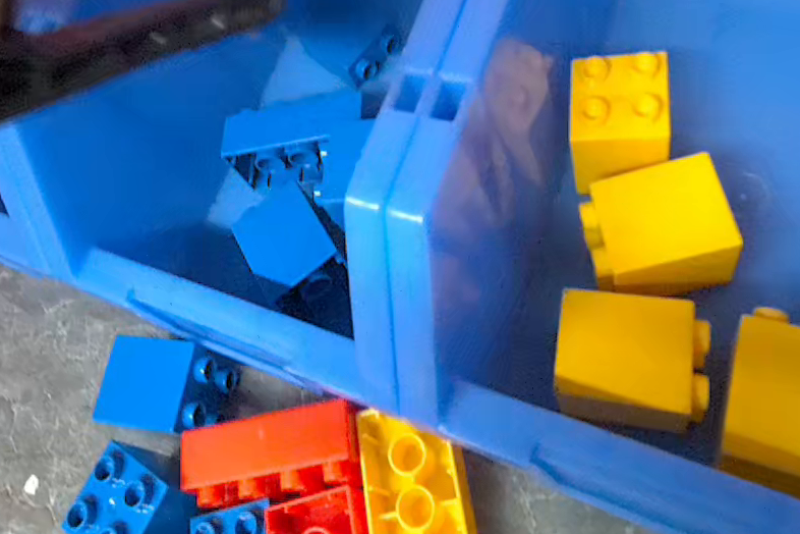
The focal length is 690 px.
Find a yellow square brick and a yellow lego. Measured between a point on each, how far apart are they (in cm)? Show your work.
Yellow square brick: pixel (629, 377), depth ≈ 20.3 cm
Yellow lego: pixel (799, 386), depth ≈ 18.8 cm
Difference in the image plane ≈ 4.1 cm
Depth difference = 20.3 - 18.8 = 1.5 cm
Total distance = √(difference in the image plane² + depth difference²) = √(4.1² + 1.5²) = 4.4 cm
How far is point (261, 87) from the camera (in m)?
0.336
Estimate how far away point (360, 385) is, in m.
0.210
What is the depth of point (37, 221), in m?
0.251
